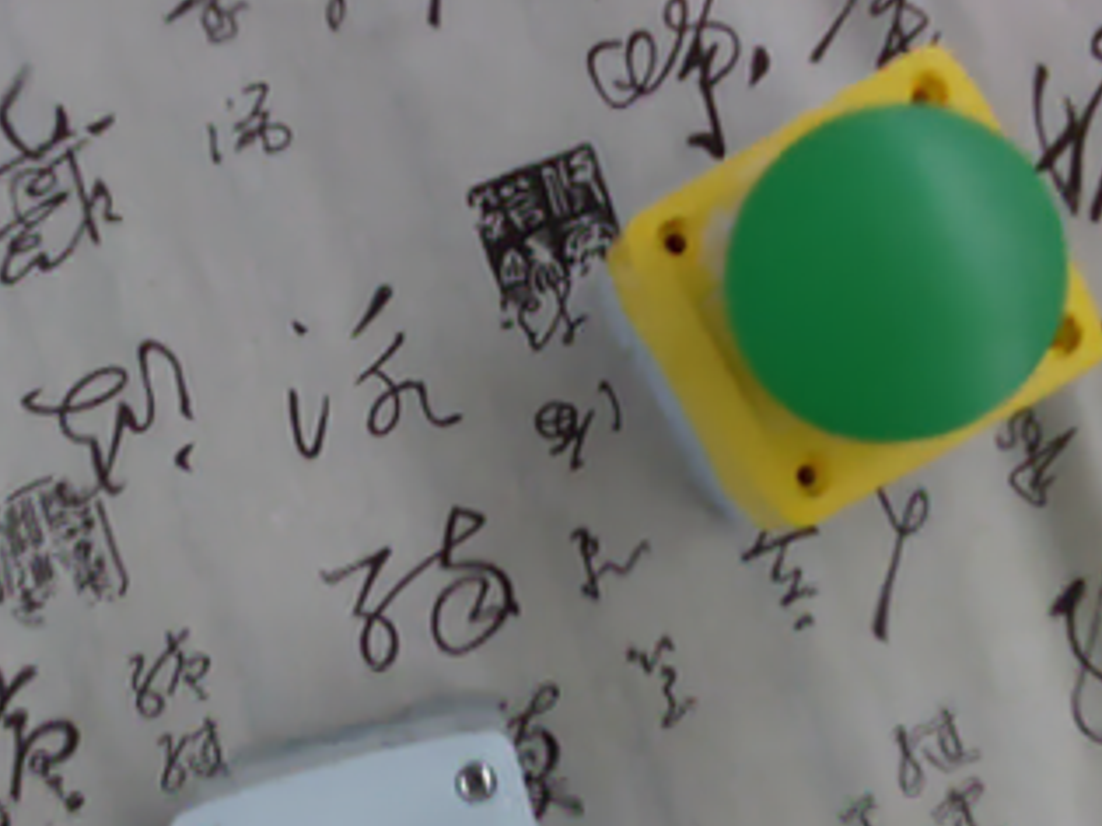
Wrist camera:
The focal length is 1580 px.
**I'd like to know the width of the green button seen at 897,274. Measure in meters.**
Maybe 0.059 m.

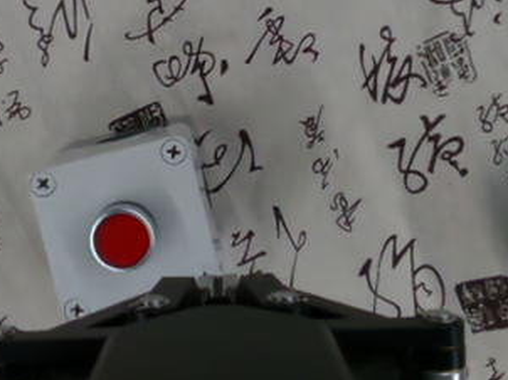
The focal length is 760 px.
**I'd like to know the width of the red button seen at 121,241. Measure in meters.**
Maybe 0.025 m.

